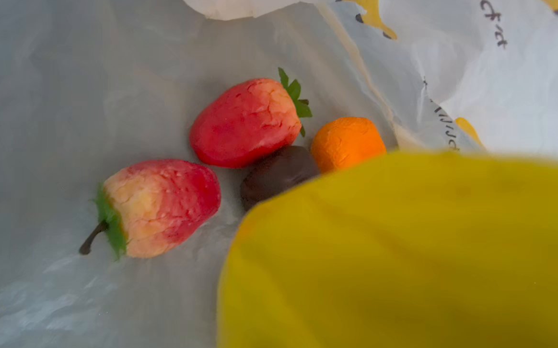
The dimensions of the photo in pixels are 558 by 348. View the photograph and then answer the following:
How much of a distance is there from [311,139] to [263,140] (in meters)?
0.070

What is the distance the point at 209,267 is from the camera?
0.213 metres

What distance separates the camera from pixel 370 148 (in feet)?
0.808

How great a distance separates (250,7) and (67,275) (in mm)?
193

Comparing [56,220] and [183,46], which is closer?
[56,220]

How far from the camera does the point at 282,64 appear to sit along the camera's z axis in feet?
0.891

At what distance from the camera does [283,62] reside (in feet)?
0.892

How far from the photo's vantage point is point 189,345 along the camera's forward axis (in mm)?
197

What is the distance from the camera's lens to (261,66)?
0.861 feet

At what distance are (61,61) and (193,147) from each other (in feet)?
0.298

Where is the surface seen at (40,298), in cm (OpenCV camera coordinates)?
(-13.1, 6.4, 16.7)

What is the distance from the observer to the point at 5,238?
166 millimetres

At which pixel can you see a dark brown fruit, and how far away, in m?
(275,174), 0.205 m

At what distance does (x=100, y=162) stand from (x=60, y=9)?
0.305 feet

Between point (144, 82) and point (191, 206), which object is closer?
point (191, 206)

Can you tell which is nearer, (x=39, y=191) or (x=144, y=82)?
(x=39, y=191)

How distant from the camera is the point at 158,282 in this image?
0.642ft

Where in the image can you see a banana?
(459,320)

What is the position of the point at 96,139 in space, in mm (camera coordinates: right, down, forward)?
(-113, -19, 197)
